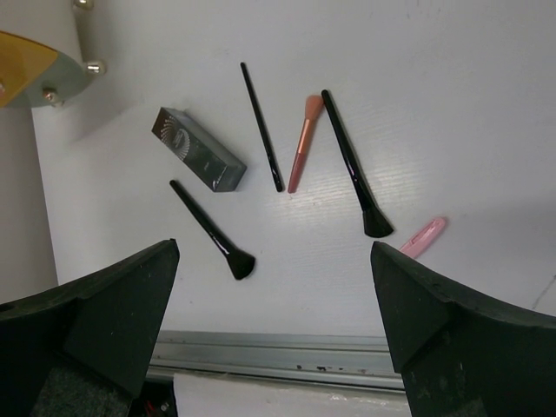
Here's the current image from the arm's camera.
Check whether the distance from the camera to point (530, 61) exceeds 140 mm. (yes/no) Yes.
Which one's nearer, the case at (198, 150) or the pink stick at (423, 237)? The pink stick.
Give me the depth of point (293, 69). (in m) 0.406 m.
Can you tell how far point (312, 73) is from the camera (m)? 0.394 m.
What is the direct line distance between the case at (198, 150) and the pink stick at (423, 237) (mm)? 287 mm.
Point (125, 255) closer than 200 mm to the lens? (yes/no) No.
